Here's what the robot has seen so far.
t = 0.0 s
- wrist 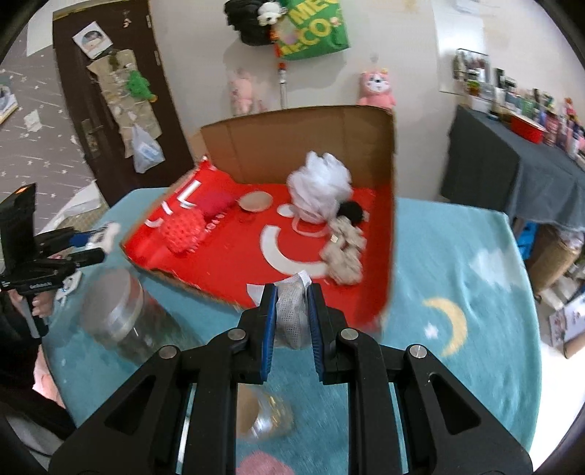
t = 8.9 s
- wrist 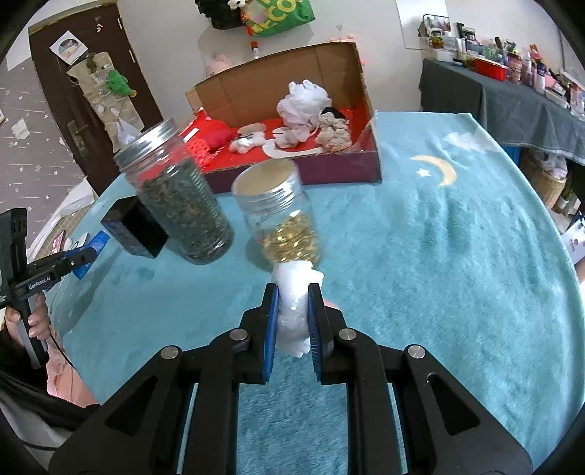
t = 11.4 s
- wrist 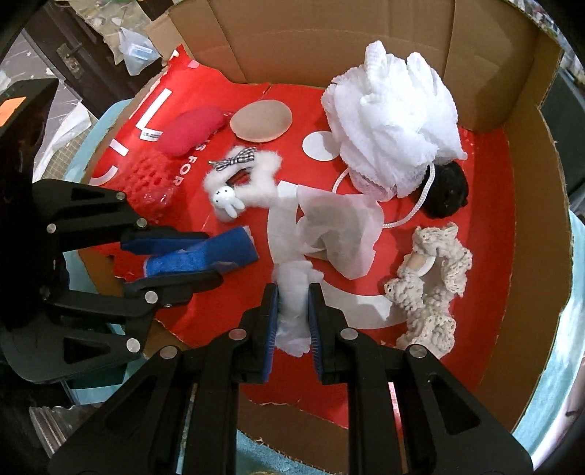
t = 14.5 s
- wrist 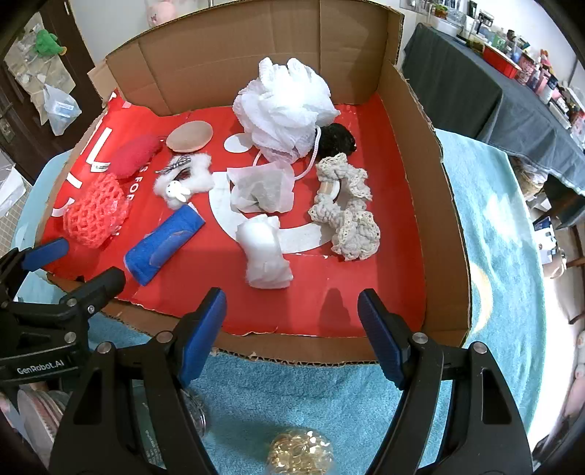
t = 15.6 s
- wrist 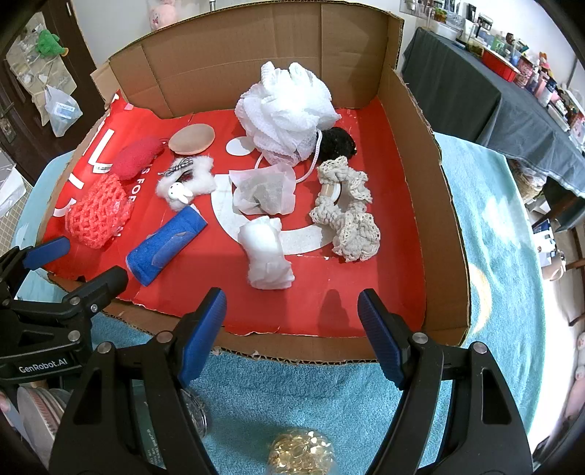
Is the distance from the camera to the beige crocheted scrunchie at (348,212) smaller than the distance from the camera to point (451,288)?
Nope
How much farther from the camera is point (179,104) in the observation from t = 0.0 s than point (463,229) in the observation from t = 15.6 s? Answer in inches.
47.2 inches
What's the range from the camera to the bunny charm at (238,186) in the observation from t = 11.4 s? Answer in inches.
5.9 inches
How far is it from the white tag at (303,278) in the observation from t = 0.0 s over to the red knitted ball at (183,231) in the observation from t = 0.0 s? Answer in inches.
9.2 inches
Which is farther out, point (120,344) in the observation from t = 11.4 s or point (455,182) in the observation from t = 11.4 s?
Point (455,182) in the observation from t = 11.4 s
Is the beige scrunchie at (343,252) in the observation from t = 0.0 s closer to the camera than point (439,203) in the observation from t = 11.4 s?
Nope
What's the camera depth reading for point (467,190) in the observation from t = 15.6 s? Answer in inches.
7.5 inches
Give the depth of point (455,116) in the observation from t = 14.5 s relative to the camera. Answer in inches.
19.3 inches
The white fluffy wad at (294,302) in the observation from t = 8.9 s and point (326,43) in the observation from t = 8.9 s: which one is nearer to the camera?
The white fluffy wad at (294,302) in the observation from t = 8.9 s
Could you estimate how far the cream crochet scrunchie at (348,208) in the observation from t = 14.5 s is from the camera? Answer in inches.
6.1 inches
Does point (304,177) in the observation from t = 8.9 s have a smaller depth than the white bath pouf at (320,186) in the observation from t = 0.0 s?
Yep
